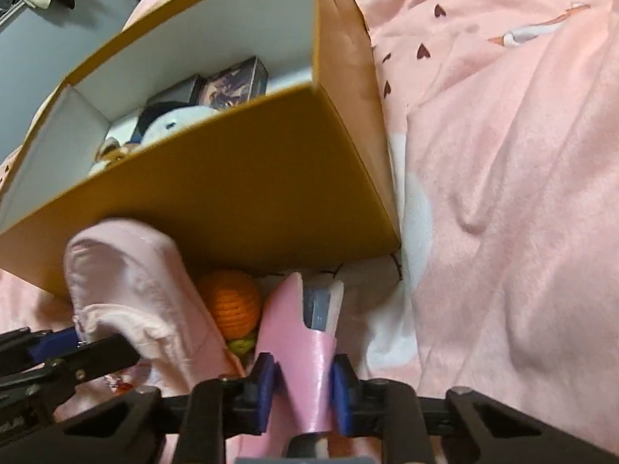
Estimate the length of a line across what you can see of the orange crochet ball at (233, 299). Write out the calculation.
Physical span ≈ 3.9 cm
Opposite edges: (217, 271), (251, 331)
Span in pixels = √((251 − 217)² + (331 − 271)²) = 69 px
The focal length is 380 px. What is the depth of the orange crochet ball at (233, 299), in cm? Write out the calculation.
Depth = focal length × physical span ÷ span in pixels = 380 × 3.9 ÷ 69 = 21.5 cm
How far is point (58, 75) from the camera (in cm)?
123.6
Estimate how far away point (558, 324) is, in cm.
8.4
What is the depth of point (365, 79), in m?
0.20
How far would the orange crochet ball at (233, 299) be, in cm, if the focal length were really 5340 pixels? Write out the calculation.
Depth = focal length × physical span ÷ span in pixels = 5340 × 3.9 ÷ 69 = 301.8 cm
